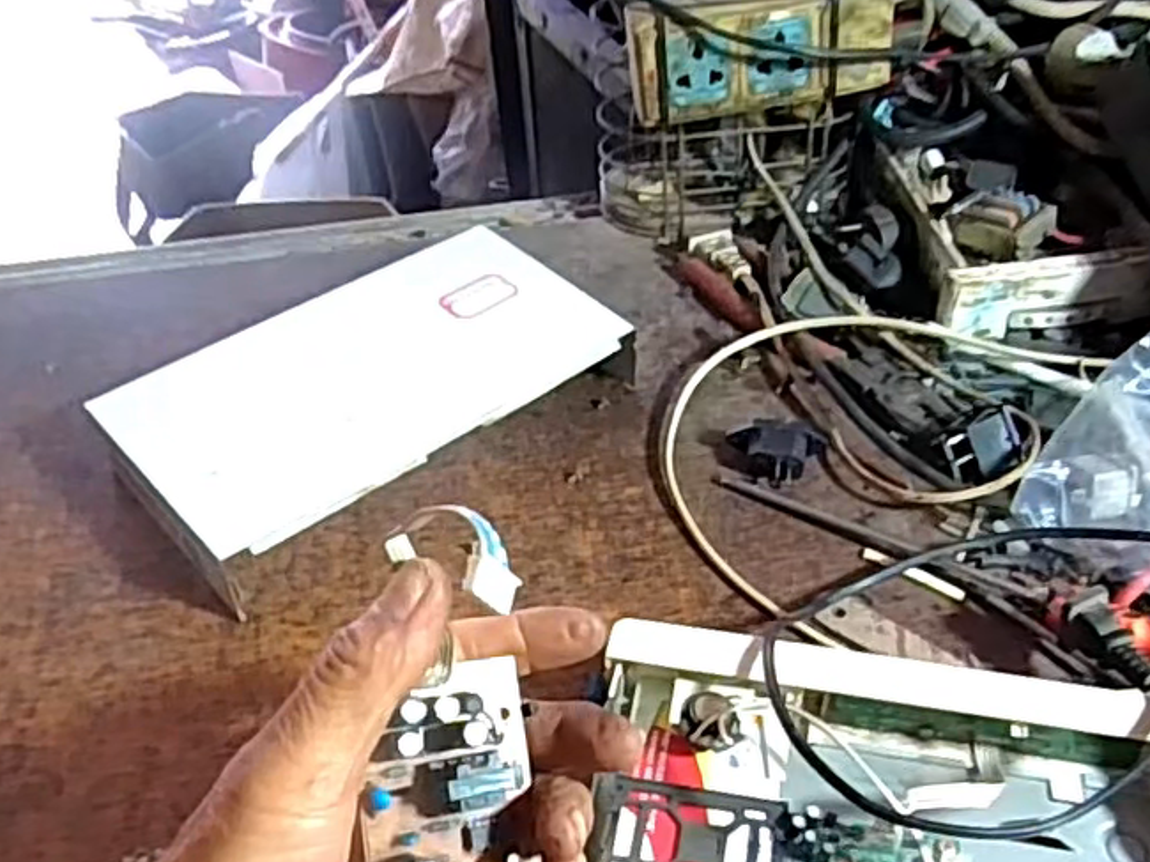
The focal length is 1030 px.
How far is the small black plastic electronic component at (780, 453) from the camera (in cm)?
48.6
